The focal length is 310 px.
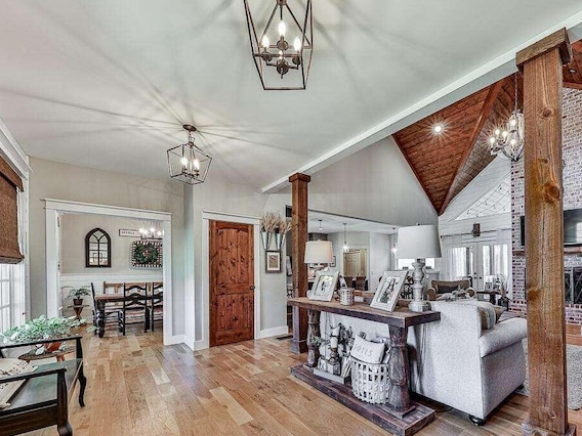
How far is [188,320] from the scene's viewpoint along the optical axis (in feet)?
16.0

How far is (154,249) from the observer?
812 cm

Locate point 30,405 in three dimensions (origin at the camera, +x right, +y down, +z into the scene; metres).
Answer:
(-1.45, 1.05, 1.74)

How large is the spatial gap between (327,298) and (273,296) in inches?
88.9

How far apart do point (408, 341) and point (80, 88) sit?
3.40 m

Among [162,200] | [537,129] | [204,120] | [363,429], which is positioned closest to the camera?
[537,129]

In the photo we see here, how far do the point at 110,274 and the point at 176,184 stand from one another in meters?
3.86

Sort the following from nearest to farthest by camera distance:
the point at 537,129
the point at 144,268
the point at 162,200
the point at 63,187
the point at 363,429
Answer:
the point at 537,129
the point at 363,429
the point at 63,187
the point at 162,200
the point at 144,268

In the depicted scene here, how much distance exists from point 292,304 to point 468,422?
6.19ft

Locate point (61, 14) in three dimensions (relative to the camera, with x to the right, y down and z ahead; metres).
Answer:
(-1.22, -1.08, 1.69)

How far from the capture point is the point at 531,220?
6.36 ft

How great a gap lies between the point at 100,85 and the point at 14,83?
61 cm

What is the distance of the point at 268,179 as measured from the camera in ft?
16.2

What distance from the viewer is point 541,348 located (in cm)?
187

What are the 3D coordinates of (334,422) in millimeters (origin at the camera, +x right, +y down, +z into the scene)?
(340, 1596, 2423)

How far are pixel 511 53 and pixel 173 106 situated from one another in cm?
253

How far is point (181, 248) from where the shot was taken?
17.0 feet

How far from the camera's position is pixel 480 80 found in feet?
7.39

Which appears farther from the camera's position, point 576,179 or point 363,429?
point 576,179

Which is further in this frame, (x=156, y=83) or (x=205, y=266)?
(x=205, y=266)

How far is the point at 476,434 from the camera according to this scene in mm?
2214

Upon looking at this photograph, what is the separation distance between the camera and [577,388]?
9.50 feet

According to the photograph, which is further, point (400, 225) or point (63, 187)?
point (400, 225)
